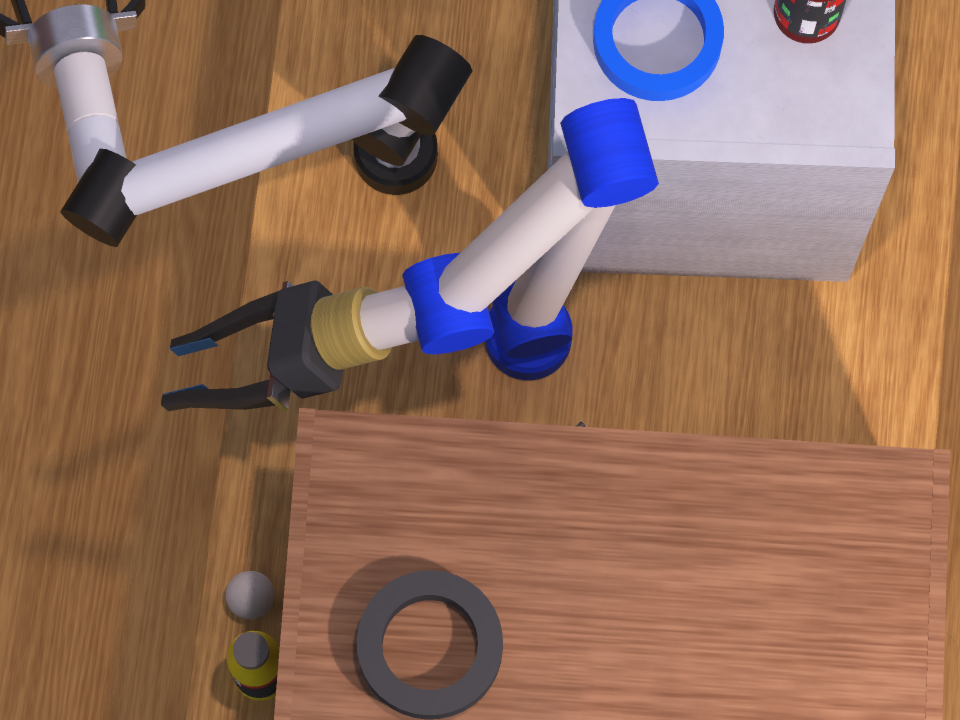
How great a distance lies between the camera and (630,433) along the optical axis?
2.651m

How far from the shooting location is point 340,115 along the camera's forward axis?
274.6 centimetres

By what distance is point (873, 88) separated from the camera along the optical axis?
8.726ft

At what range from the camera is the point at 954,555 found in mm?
3647

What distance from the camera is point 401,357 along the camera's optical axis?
2952mm

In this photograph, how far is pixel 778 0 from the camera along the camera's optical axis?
263.7 cm

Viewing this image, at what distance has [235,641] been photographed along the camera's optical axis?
9.022 feet

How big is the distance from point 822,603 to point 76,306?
1345mm

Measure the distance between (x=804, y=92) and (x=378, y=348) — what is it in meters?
0.404

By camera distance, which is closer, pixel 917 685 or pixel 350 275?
pixel 917 685

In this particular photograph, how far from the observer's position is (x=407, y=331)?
2630 millimetres

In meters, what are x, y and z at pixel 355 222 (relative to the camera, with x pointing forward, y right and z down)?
(2.983, -0.114, -0.125)

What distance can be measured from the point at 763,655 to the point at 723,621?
0.042 m

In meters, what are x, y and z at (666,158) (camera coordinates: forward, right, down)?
(2.644, 0.151, -0.163)

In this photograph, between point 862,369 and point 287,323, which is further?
point 862,369

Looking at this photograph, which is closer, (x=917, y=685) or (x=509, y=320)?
(x=917, y=685)

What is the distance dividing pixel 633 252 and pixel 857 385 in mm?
239
